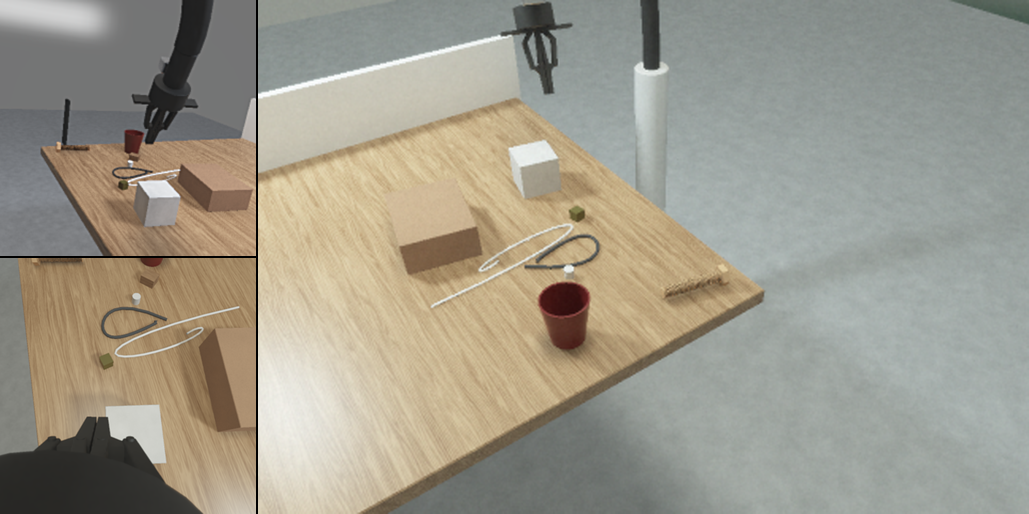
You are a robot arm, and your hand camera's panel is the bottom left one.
What's the approach distance from the fingertips to the block seen at (149, 278)? (Unit: centimetres) Roughly is fine. Digits only. -> 30
What lateral offset separates the cap from the gripper's fingertips? (Unit: centimetres) Roughly is fine. Digits only. Positive means right. -> 7
In your own frame, how far and which ways do you need to move to touch the cube seen at (106, 361)? (Unit: centimetres) Roughly is fine. Digits only. Positive means right and up and forward. -> [0, 5, 21]
How much should the hand move in the plane normal to the approach direction to point right at the box seen at (139, 427)? (Unit: centimetres) Roughly is fine. Digits only. Count right and up as positive. -> [5, -4]
For alignment with the block seen at (149, 278), would you move the gripper left or right? -> right
Give the along-axis distance from the fingertip plane to the cap. (Unit: centimetres) Roughly is fine. Digits only. -> 28
